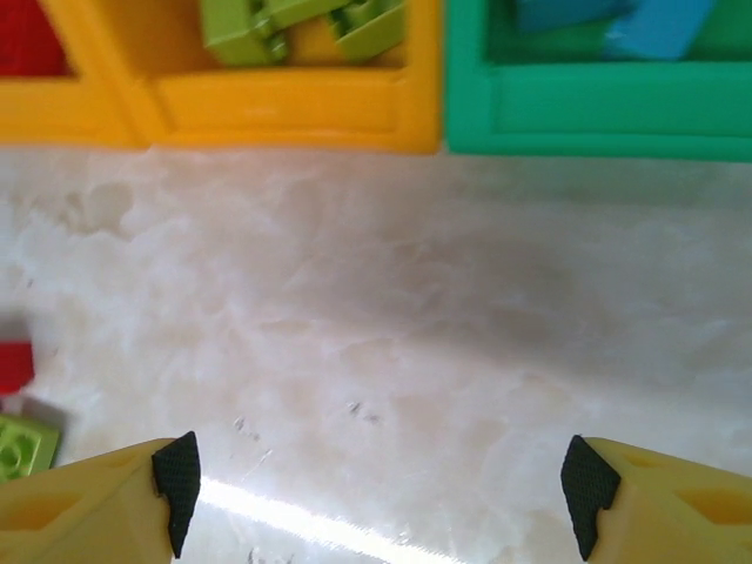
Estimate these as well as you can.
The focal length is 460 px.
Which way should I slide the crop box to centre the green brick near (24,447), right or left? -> left
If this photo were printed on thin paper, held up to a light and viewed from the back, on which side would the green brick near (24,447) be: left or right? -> right
